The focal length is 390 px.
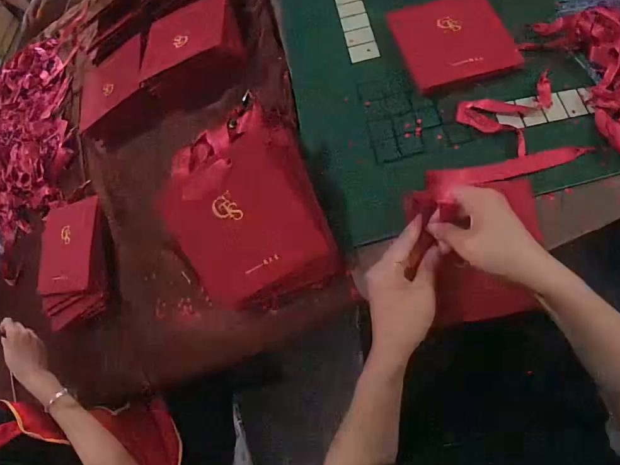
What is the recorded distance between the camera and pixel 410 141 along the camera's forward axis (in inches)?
16.68

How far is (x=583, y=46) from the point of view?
1.227ft

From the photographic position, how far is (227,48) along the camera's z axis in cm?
54.1

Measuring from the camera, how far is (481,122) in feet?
1.299

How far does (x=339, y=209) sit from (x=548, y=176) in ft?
0.785

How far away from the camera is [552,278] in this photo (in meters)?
0.278

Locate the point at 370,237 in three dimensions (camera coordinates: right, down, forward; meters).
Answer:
(0.066, 0.005, 0.420)

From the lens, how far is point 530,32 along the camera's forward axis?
40.1 centimetres

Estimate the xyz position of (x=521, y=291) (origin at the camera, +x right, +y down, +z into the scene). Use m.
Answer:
(0.200, 0.059, 0.328)

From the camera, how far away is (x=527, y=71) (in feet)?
1.286

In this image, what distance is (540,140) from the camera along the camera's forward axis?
37.5 centimetres

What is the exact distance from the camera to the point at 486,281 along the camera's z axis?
1.105 feet

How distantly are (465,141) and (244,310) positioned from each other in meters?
0.327

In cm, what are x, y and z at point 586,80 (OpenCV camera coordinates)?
(33.8, -19.8, 36.9)
